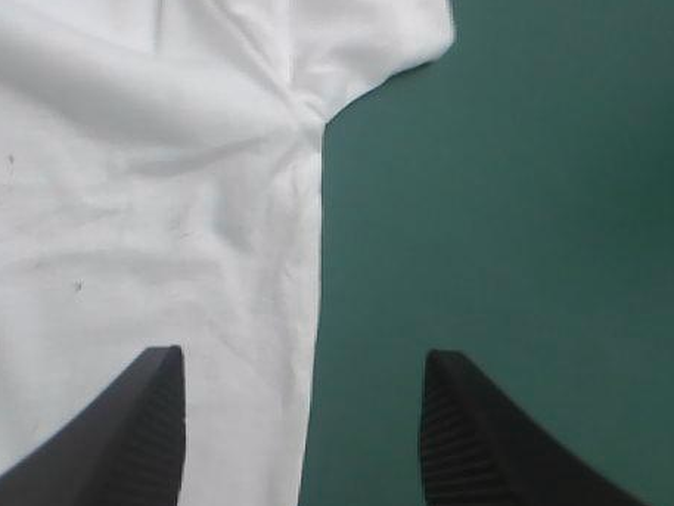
the spot at (134, 440) camera depth (mm) ... 90
larger camera distance the spot at (232, 71) or the spot at (521, 450) ... spot at (232, 71)
distance from camera to the spot at (388, 468) (mm) ... 294
